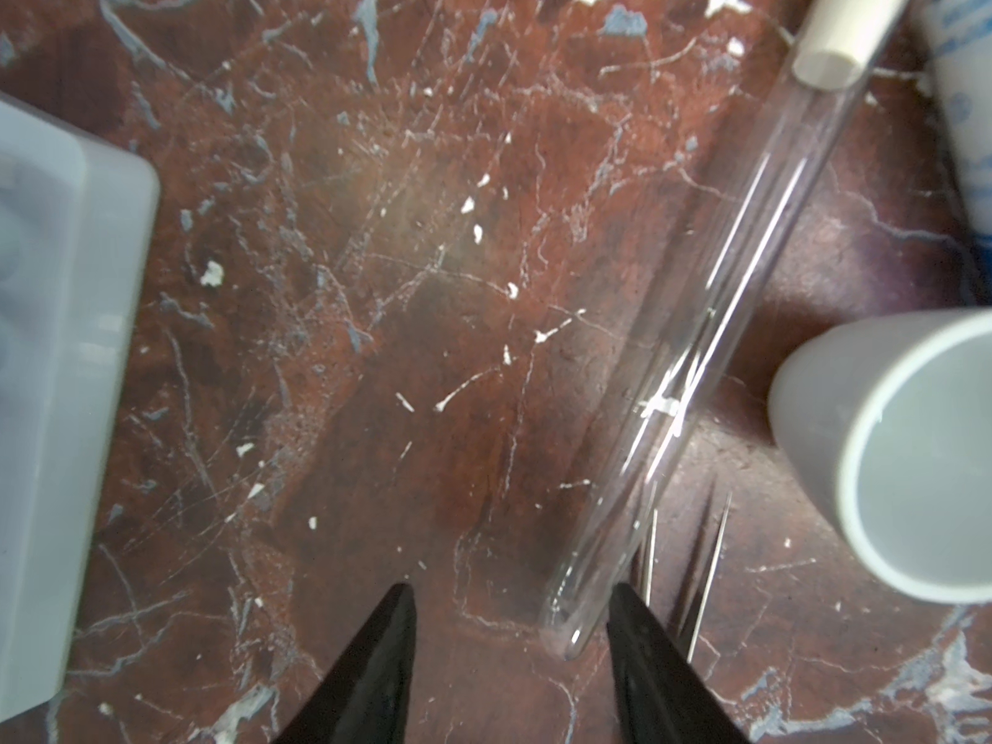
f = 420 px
In terms of distance from the viewer, the small white dish at (963,451) is, compared with the metal tweezers at (700,602), closer.
In the image, the small white dish at (963,451) is, relative to the metal tweezers at (700,602), on the right.
The small white dish at (963,451) is the target; the vertical direction the metal tweezers at (700,602) needs to travel in the image is up.
